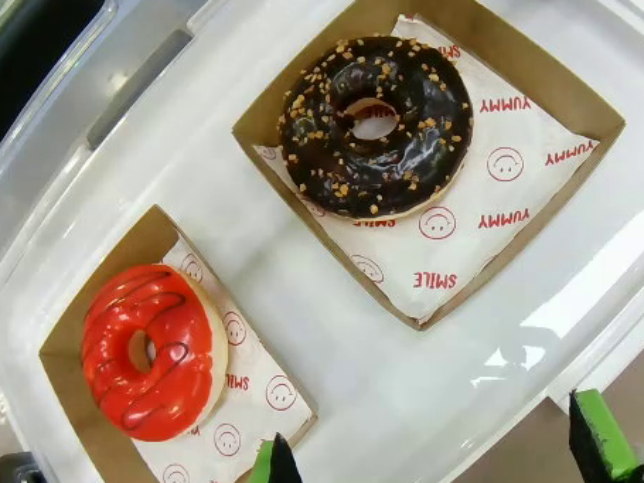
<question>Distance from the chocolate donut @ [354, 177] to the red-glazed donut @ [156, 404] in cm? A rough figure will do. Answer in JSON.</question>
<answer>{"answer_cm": 14}</answer>
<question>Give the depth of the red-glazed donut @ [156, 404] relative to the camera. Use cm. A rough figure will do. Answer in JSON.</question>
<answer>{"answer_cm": 23}</answer>
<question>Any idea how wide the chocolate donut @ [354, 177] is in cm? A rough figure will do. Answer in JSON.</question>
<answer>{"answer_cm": 9}</answer>
